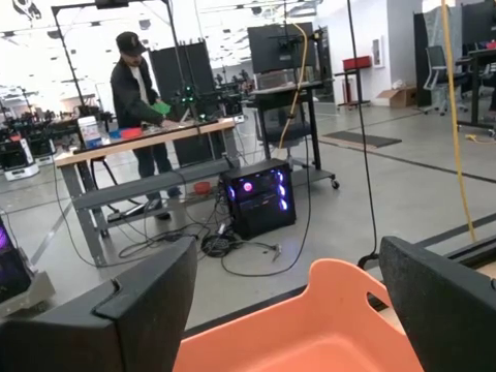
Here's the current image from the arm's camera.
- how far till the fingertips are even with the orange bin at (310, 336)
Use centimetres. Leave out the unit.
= 15.0
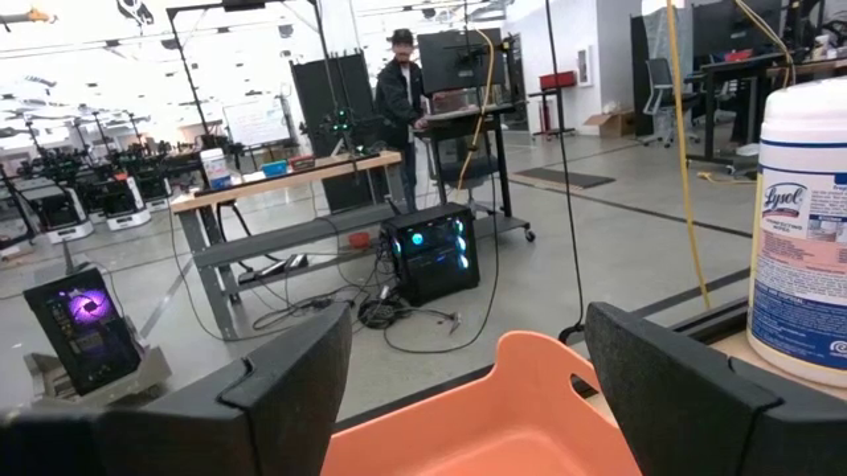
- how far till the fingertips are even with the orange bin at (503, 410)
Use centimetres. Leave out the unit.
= 16.2
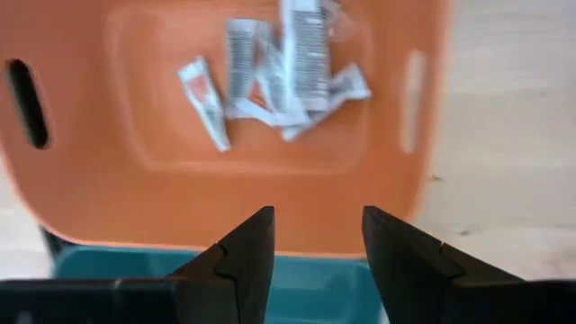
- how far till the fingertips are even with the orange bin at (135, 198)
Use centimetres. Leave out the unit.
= 8.0
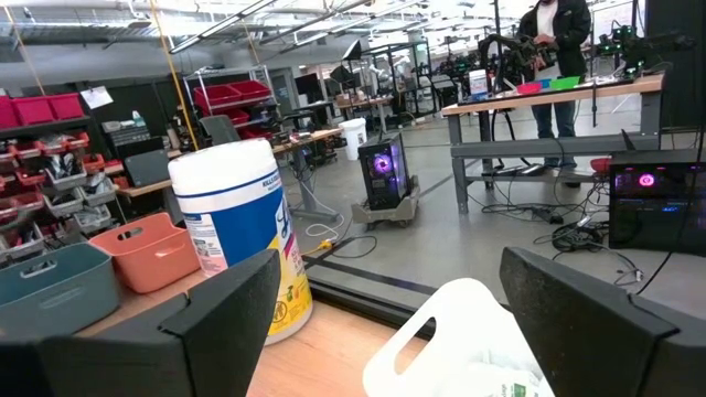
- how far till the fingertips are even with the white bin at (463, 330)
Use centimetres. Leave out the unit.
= 15.2
